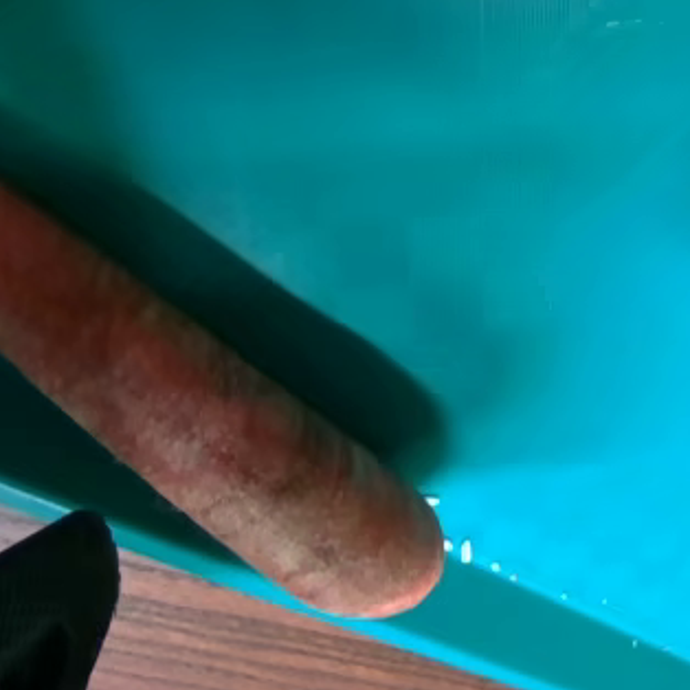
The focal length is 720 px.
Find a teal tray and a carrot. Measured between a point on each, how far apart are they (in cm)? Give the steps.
Teal tray: pixel (620, 179), depth ~ 11.8 cm
Carrot: pixel (229, 447), depth ~ 10.2 cm
Offset in the image plane ~ 7.3 cm
Depth offset = 11.8 - 10.2 = 1.6 cm
Distance = sqrt(offset in the image plane**2 + depth offset**2) = sqrt(7.3**2 + 1.6**2) = 7.5 cm
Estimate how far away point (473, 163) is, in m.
0.112
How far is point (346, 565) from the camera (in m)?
0.112
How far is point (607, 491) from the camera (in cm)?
15.9
